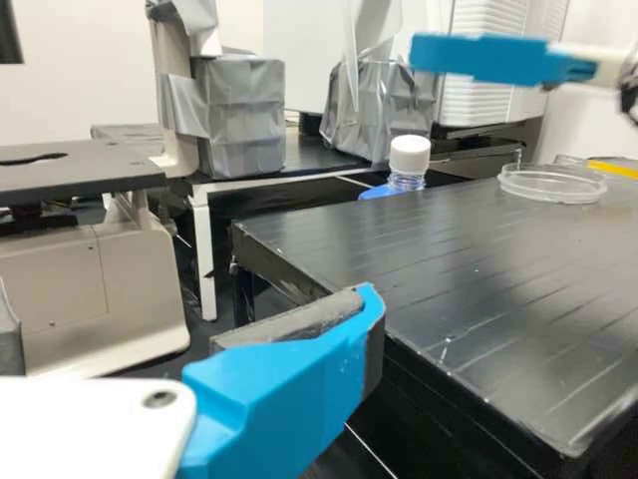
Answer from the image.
1. How much distance separates the camera from the spot at 32,165 in metres?
0.361 m
2. Relative to the camera, is the raised black platform at 478,289 nearer than the spot at 160,71?
yes
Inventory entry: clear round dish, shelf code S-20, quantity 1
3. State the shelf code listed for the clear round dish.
S-20
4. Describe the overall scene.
A robot's blue-tipped gripper is in the foreground beside a black table with a clear, shallow round dish on it. A bottle with a white cap stands near the table's far edge. In the background are other dark surfaces, pale equipment and boxy items wrapped in grey plastic.
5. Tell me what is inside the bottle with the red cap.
The cap is white, not red.
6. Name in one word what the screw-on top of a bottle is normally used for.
Sealing
7. What's the distance from my viewpoint to the small bottle at 409,165 in metres?
0.429 m
